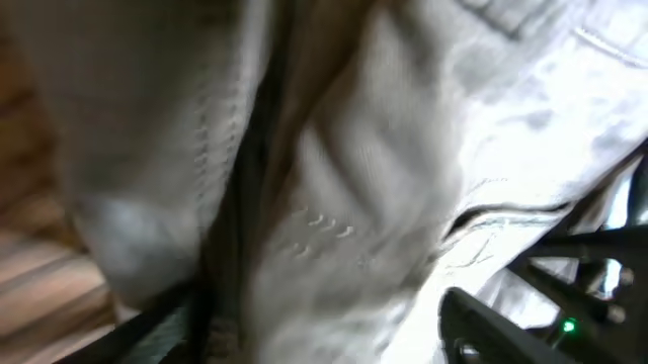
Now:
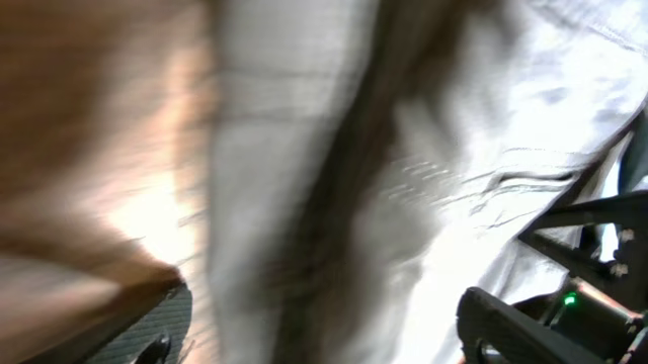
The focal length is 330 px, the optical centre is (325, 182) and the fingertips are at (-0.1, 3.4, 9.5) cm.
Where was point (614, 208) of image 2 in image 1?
[612, 243]
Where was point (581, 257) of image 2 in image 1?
[575, 294]
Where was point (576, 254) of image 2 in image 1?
[570, 289]
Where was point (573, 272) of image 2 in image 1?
[564, 309]
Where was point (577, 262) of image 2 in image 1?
[569, 299]
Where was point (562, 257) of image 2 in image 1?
[554, 292]
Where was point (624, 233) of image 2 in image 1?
[623, 271]
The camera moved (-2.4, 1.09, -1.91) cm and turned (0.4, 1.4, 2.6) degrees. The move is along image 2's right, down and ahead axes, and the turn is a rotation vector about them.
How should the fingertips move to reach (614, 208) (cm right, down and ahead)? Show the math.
Match in image 1: (612, 243)
Lens distortion: small
With the camera's turn undone = (612, 243) rotated by (-0.4, -1.4, -2.6) degrees = (601, 231)
Shift in y = 231 - 208 = 23 px
Pixels from centre = 231 - 182 = 49 px
Depth = (focal length × move down - pixels from centre × move ahead) / shift = (330 × 1.09 - 49 × (-1.91)) / 23 = (359.7 - (-93.59)) / 23 = 453.29 / 23 = 19.7 cm
Right of the camera ≈ 17.5 cm
Down from the camera ≈ 1.6 cm
From the fingertips = (right, down, depth) - fingertips = (17.5, 1.6, 19.7) - (-0.1, 3.4, 9.5) = (17.6, -1.8, 10.2) cm
If I closed now, would that point be between the fingertips? no
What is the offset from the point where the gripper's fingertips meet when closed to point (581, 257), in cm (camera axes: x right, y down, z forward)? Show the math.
Match in image 1: (575, 294)
Lens distortion: small
With the camera's turn undone = (575, 294) rotated by (-0.4, -1.4, -2.6) degrees = (568, 283)
Shift in y = 283 - 257 = 26 px
Pixels from centre = 283 - 182 = 101 px
Depth = (focal length × move down - pixels from centre × move ahead) / shift = (330 × 1.09 - 101 × (-1.91)) / 26 = (359.7 - (-192.91)) / 26 = 552.61 / 26 = 21.3 cm
Right of the camera ≈ 16.8 cm
Down from the camera ≈ 4.9 cm
From the fingertips = (right, down, depth) - fingertips = (16.8, 4.9, 21.3) - (-0.1, 3.4, 9.5) = (16.9, 1.5, 11.8) cm
If I closed now, would that point be between the fingertips? no
